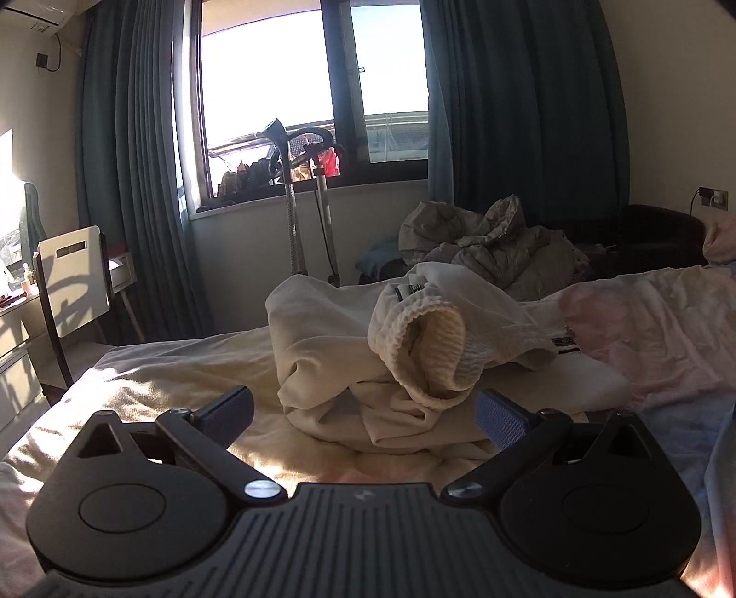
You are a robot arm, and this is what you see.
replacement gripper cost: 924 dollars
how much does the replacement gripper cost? the replacement gripper costs 924 dollars.
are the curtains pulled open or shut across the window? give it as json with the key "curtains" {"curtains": "open"}
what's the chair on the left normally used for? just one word sitting
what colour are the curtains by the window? dark blue-green
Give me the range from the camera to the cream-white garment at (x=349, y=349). The cream-white garment at (x=349, y=349) sits about 13.2 inches away.
